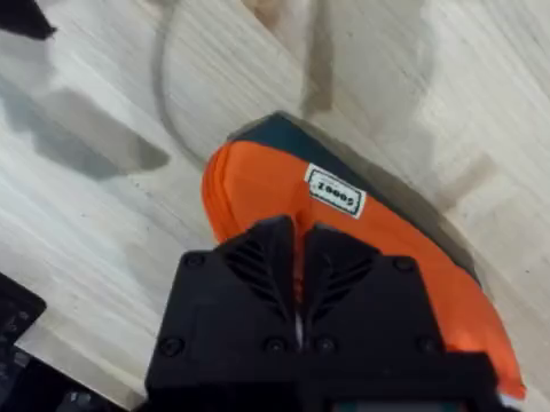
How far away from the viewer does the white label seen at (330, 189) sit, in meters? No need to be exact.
0.23 meters
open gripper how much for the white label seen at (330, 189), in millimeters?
17 millimeters
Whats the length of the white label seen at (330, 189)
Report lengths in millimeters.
36 millimeters
